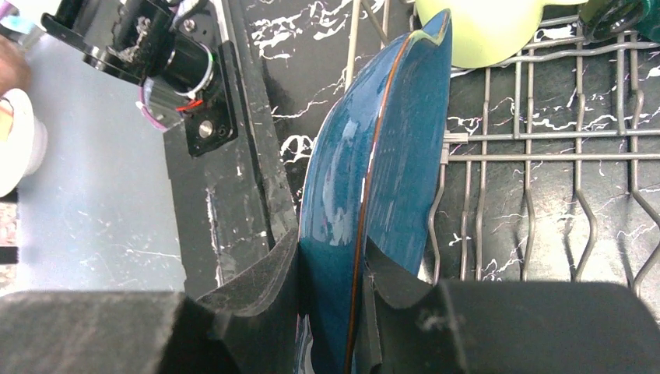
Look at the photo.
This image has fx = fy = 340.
Tell me how far into the scene point (503, 116) sits, measured from the camera.
[1] 25 cm
[2] 226 cm
[3] 52 cm
[4] 109 cm
[1]
So how far away from us is point (320, 37) in this picture?
[1] 5 cm
[2] 18 cm
[3] 9 cm
[4] 34 cm
[4]
Are the camera and point (274, 93) separated by more than 55 cm?
[1] No
[2] Yes
[1]
How much distance separates the camera from point (28, 184)?
[1] 58 cm
[2] 120 cm
[1]
Estimate the real-world distance between point (47, 198) and point (503, 116).
[1] 66 cm
[2] 42 cm
[3] 103 cm
[1]
